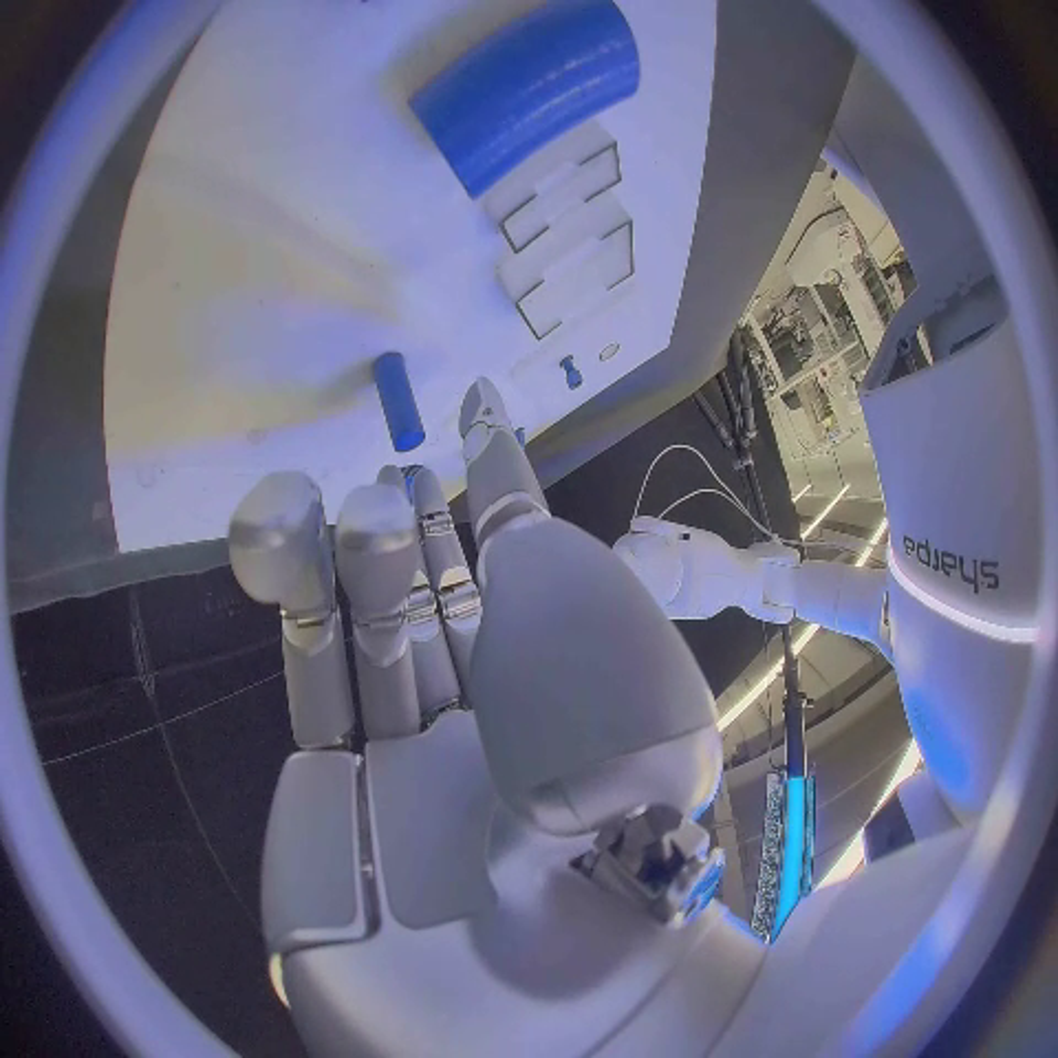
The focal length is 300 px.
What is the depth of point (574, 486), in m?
0.793
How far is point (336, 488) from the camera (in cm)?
23.4
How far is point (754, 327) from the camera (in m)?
2.154
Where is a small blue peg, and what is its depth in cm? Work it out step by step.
Location: (397, 400)
Endpoints: (384, 353), (411, 450)
Size in pixels = sqrt((411 - 384)**2 + (450 - 353)**2) = 101 px
Actual size ~ 4.8 cm
Depth = focal length * actual size / size in pixels = 300 * 4.8 / 101 = 14.3 cm
